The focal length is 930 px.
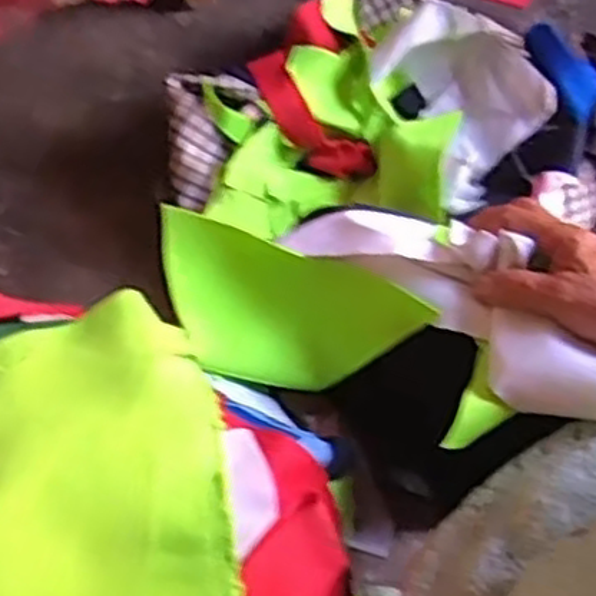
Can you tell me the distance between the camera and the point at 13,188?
1113mm

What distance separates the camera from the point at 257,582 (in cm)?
48.9

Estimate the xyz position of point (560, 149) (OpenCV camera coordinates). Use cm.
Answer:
(27.2, -15.3, 94.9)

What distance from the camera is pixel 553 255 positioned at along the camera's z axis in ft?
1.77

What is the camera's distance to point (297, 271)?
1.861 feet

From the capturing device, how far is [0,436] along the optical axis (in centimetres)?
49.4

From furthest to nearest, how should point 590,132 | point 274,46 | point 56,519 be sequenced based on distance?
point 274,46, point 590,132, point 56,519

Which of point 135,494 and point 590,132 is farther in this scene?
point 590,132

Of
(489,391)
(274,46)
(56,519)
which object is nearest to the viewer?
(56,519)

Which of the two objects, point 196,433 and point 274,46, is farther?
point 274,46

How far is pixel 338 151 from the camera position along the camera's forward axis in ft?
3.33

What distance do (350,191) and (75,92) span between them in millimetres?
364

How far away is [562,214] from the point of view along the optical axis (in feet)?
3.13

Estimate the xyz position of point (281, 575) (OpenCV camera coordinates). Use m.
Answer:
(-0.009, 0.150, 0.497)

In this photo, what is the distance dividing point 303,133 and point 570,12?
38.7cm

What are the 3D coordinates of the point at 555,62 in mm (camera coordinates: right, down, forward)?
(283, -258, 1011)

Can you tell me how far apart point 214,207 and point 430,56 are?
289 mm

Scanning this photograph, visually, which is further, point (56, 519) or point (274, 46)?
point (274, 46)

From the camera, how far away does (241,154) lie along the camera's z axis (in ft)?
3.32

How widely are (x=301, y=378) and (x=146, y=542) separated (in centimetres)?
15.7

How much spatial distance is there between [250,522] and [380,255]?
0.17 m

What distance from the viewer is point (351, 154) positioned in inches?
40.05

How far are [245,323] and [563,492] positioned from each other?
215 mm
